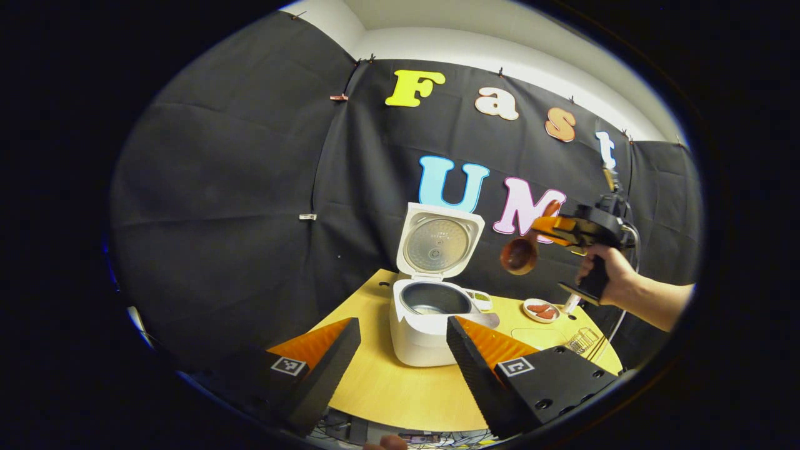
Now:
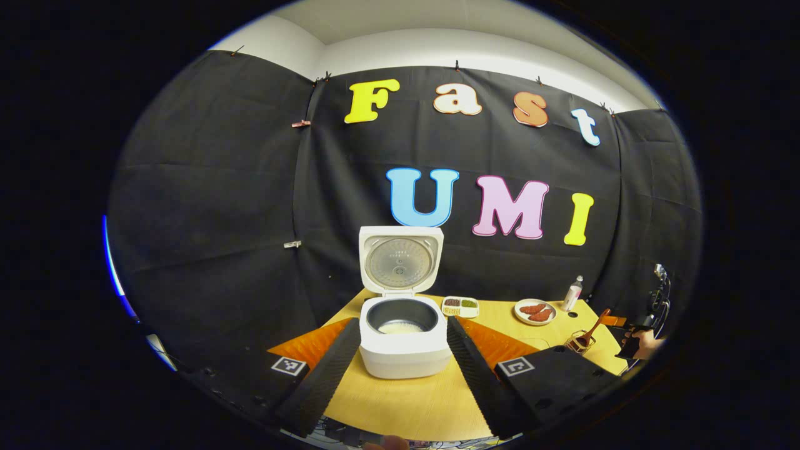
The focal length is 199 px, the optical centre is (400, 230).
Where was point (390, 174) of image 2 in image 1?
[423, 160]
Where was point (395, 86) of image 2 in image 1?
[440, 79]
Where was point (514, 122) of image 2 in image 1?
[545, 133]
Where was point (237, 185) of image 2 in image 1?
[265, 145]
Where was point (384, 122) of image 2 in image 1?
[425, 111]
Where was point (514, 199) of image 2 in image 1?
[534, 203]
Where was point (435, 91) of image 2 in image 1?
[478, 92]
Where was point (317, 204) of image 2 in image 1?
[341, 180]
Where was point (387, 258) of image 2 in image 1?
[428, 238]
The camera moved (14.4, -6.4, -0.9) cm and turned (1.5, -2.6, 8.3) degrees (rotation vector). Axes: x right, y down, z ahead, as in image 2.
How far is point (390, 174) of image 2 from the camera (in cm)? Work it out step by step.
Match in image 1: (423, 160)
Lens distortion: too large to triangulate
Estimated depth ≈ 88.4 cm
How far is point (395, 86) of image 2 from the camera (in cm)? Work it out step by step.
Match in image 1: (440, 79)
Lens distortion: too large to triangulate
Estimated depth ≈ 77.0 cm
